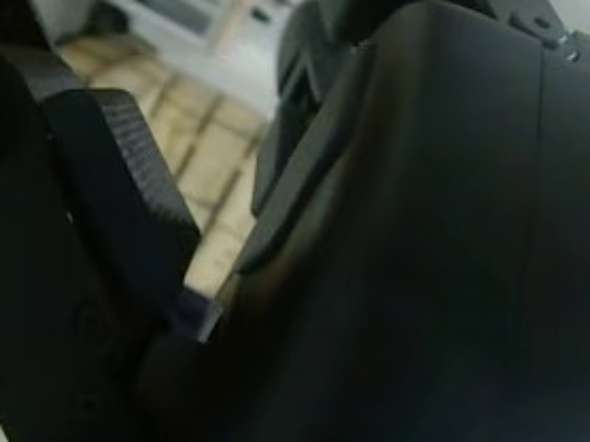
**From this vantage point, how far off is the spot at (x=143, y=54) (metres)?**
It's about 3.495 metres away.

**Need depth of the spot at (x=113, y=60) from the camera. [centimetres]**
The camera is 319.9 centimetres from the spot at (x=113, y=60).

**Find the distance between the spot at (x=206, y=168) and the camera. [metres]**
Depth: 3.462 metres.

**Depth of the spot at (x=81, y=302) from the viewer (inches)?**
I'd estimate 2.7 inches.

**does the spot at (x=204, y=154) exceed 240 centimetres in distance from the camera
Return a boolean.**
true

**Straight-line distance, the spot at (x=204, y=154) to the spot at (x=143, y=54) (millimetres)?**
They're about 692 millimetres apart.

